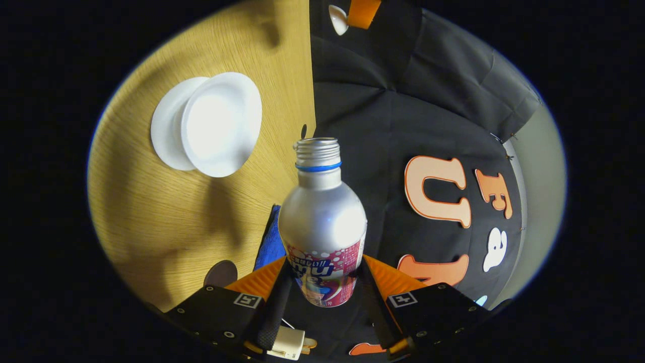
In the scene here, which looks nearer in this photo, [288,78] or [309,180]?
[309,180]

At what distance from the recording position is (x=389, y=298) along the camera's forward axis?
0.061 m

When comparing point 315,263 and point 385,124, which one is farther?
point 385,124

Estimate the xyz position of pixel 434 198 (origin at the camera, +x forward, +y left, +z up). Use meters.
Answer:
(0.423, -0.344, -0.044)

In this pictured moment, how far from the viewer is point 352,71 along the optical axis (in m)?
0.466

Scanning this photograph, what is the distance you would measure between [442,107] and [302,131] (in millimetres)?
660

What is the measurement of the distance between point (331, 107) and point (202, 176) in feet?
1.880

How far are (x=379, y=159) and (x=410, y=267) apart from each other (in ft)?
1.284

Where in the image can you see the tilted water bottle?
(322, 222)

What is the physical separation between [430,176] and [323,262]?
517 mm

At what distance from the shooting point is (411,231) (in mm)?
394

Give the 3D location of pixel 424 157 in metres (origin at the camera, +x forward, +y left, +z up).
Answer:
(0.488, -0.355, 0.115)

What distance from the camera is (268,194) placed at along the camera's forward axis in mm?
358

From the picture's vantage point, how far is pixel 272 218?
0.405 meters

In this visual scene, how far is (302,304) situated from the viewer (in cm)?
35.5

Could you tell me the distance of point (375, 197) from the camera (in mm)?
457

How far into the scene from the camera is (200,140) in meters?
0.117

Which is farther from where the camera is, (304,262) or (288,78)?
(288,78)
